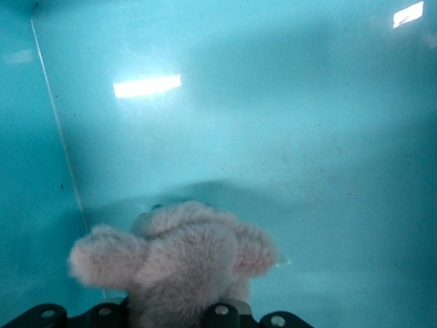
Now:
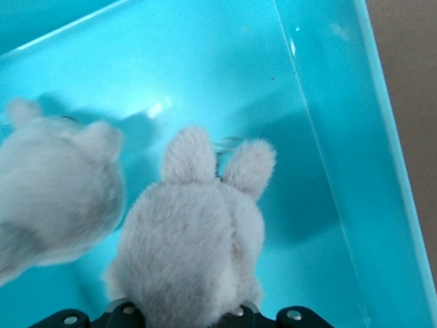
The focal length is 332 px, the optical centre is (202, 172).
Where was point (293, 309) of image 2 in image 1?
on the gripper
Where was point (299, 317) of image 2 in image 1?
on the gripper
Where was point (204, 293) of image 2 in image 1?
moved
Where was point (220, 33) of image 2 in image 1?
[425, 28]
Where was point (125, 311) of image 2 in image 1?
on the gripper
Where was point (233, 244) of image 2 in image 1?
moved
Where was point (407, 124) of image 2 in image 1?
out of view
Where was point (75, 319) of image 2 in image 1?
on the gripper
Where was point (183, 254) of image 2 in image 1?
moved
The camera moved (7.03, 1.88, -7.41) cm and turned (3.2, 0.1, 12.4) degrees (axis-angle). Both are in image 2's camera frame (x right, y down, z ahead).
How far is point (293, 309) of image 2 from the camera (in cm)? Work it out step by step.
In image 1: it moves with the camera, so can't triangulate
Depth by eye ~ 11.2 cm
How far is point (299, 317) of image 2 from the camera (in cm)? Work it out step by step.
In image 1: it moves with the camera, so can't triangulate
Depth by eye ~ 10.7 cm
